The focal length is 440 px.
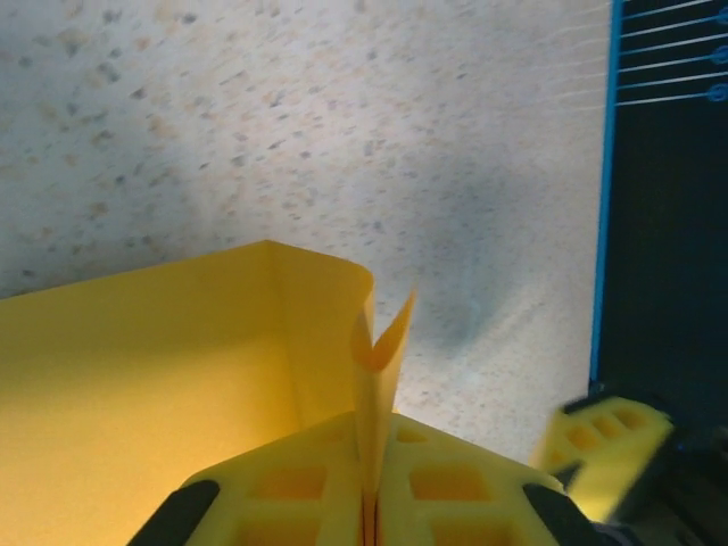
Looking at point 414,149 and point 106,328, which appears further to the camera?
point 414,149

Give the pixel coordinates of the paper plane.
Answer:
(378, 370)

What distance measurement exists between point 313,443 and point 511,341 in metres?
0.278

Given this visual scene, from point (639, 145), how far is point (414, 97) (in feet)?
1.492

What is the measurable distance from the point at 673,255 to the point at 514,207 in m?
0.355

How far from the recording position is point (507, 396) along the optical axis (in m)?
0.332

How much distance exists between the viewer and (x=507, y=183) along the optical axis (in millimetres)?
289

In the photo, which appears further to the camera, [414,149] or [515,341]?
[515,341]

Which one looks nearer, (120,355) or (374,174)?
(120,355)

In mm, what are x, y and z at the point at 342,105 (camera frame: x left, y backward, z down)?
(8, -166, -63)

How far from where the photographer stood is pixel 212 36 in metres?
0.124

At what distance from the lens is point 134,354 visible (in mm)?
114

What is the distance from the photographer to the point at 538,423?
0.401 meters

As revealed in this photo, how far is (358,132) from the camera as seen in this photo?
0.573ft

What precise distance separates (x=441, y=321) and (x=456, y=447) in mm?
172

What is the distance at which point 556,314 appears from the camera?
0.407 m

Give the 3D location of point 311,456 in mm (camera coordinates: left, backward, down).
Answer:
(8, -70, 29)

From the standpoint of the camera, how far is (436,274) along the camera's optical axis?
23.1 cm
